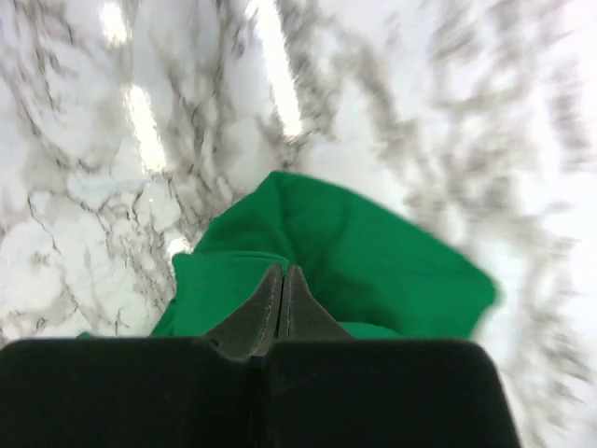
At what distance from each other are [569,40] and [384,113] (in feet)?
0.555

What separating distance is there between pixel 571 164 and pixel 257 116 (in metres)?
0.284

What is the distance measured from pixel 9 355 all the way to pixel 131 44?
1.082 ft

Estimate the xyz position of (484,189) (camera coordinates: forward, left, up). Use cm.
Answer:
(32.8, -16.5, 3.2)

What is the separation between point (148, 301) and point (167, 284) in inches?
0.98

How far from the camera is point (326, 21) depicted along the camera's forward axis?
0.300 metres

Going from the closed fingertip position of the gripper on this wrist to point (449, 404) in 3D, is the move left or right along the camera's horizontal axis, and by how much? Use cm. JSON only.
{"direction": "right", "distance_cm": 1.8}

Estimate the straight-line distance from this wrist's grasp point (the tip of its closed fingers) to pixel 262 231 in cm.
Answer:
15.1

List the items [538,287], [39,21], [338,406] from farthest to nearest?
1. [538,287]
2. [39,21]
3. [338,406]

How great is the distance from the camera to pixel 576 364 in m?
0.361

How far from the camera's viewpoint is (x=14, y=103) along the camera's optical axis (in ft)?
0.992

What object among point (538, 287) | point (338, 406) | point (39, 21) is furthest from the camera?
point (538, 287)

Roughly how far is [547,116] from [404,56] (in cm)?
13.8

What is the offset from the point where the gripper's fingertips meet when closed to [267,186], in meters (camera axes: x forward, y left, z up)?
(0.166, 0.023, 0.054)

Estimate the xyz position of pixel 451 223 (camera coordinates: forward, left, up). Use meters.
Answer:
(0.332, -0.137, 0.002)

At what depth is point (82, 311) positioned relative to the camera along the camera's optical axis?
0.334m

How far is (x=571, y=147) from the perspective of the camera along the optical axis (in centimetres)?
32.5

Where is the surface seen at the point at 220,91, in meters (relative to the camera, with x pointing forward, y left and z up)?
(0.306, 0.068, 0.113)

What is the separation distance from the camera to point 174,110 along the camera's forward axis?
0.308 meters

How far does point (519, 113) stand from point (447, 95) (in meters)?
0.067

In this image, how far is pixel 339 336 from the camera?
0.080 meters

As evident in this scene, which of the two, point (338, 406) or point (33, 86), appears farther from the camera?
point (33, 86)

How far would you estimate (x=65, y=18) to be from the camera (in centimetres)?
29.3

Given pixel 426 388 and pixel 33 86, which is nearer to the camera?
pixel 426 388

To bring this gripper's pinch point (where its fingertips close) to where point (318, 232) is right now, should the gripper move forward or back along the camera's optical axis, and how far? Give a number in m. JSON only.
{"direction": "forward", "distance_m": 0.170}

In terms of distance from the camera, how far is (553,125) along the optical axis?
0.321 meters

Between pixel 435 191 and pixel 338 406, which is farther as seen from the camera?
pixel 435 191
